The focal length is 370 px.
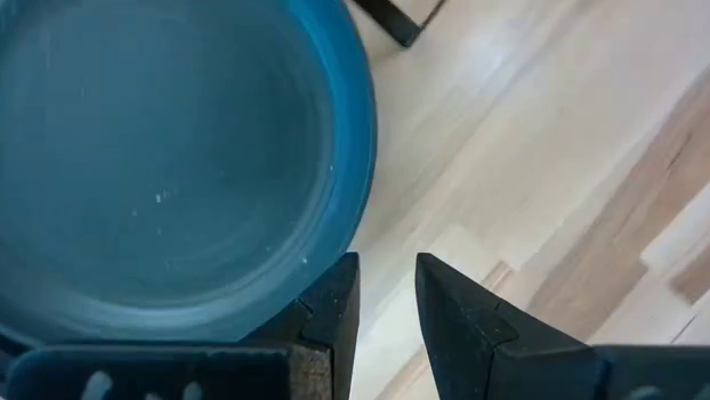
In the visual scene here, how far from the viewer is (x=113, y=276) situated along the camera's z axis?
174mm

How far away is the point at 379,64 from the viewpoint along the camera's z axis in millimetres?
170

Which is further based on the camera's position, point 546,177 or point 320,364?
point 546,177

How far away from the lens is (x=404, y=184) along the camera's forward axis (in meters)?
0.18

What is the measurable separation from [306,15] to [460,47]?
0.07 meters

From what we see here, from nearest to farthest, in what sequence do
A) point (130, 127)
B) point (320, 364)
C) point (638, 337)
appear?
point (320, 364), point (130, 127), point (638, 337)

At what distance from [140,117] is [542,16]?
0.622 feet

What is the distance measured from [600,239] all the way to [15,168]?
11.05 inches

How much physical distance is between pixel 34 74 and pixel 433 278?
18.8cm

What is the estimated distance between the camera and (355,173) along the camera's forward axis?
17.1 centimetres

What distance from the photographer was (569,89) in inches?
6.92

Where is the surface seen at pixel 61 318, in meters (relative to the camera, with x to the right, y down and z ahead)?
(-0.137, 0.055, 0.170)

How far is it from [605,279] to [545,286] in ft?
0.11

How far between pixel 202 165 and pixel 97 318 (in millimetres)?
88

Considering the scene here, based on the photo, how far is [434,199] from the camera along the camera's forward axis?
0.589 feet

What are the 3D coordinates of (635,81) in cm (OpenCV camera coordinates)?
(13.6, -5.7, 17.6)

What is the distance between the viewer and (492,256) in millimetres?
185

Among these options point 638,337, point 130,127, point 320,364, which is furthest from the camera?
point 638,337

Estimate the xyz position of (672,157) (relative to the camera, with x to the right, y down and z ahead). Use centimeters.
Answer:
(15.9, -2.1, 18.2)

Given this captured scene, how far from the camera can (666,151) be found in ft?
0.60

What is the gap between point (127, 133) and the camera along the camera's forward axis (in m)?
0.17

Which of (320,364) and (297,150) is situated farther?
(297,150)

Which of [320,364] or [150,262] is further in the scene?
[150,262]
